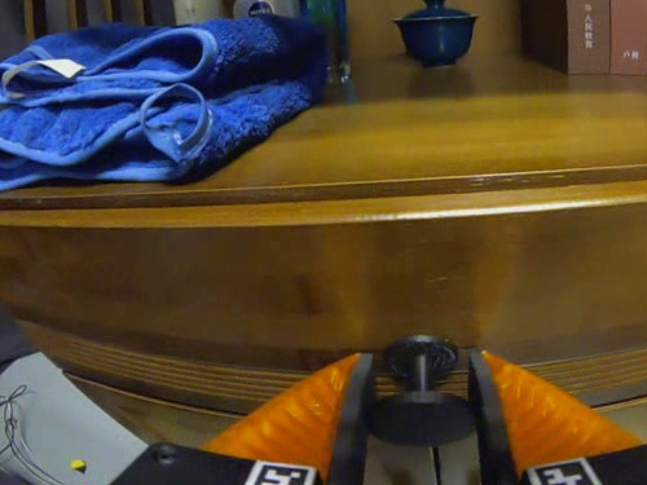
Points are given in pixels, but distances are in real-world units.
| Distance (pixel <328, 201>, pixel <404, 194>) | 2.3cm |
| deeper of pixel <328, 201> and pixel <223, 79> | Pixel <223, 79> |
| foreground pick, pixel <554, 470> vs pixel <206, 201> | Pixel <554, 470> |
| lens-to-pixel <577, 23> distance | 22.1cm |
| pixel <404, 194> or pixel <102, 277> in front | Pixel <404, 194> |
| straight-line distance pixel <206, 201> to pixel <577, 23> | 28.0cm |
